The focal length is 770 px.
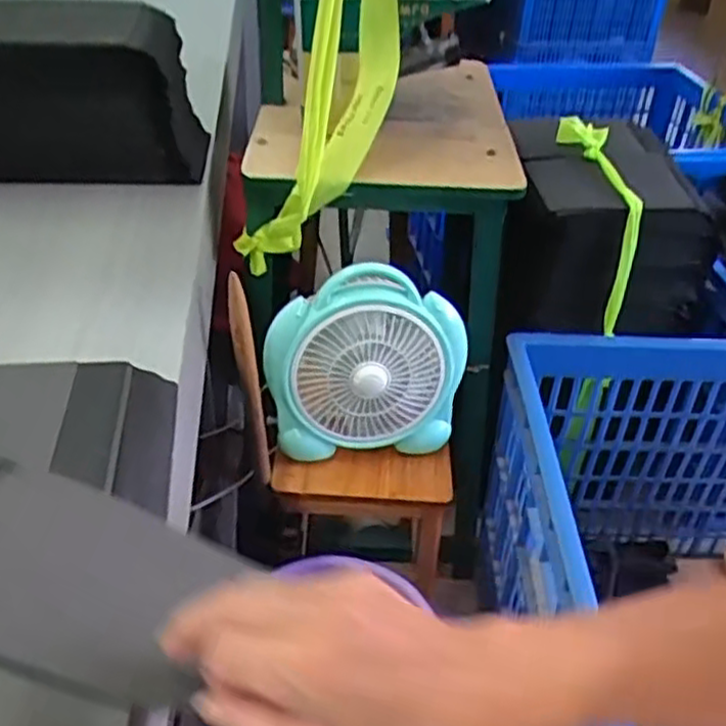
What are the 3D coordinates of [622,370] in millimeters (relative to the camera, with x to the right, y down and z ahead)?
(374, 11, 1105)

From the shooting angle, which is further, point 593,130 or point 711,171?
point 711,171

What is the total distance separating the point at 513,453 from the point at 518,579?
173 millimetres

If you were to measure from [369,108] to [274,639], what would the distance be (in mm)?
692

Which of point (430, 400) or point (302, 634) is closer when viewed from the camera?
point (302, 634)

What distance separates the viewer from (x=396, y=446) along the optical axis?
3.181 feet

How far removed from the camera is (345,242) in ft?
3.901

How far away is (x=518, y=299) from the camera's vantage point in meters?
1.243

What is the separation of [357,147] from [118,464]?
0.496 m

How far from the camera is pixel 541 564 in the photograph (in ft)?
3.103

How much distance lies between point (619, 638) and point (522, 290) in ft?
3.004

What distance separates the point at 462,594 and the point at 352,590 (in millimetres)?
1098

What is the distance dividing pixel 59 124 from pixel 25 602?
0.510 m

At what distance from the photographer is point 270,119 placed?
105.8 centimetres

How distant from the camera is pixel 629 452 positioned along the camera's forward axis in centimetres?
118.1

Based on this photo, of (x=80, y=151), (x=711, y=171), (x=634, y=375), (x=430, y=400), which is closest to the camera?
(x=80, y=151)

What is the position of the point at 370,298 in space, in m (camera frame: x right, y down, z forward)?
(0.009, -0.073, 0.867)

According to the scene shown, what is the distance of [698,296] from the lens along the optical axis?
1201mm

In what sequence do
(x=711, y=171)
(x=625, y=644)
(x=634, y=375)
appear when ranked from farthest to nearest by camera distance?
(x=711, y=171) > (x=634, y=375) > (x=625, y=644)

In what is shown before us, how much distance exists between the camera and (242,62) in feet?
4.040

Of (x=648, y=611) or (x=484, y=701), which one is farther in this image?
(x=648, y=611)

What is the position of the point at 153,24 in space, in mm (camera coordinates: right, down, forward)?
(-241, -390, 882)

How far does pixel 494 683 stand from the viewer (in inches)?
12.39
